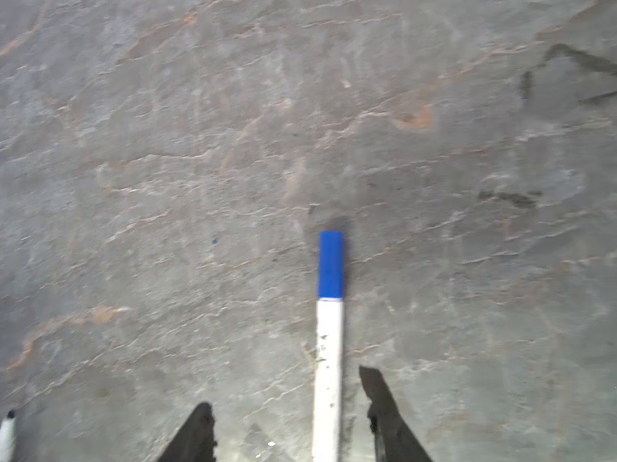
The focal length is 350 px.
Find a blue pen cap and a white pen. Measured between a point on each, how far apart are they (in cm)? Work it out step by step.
Blue pen cap: pixel (330, 255), depth ≈ 18.7 cm
White pen: pixel (2, 447), depth ≈ 24.7 cm
Difference in the image plane ≈ 26.2 cm
Depth difference = 24.7 - 18.7 = 6.0 cm
Straight-line distance = √(difference in the image plane² + depth difference²) = √(26.2² + 6.0²) = 26.9 cm
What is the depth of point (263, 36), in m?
0.23
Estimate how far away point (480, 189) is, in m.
0.18
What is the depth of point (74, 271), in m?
0.26
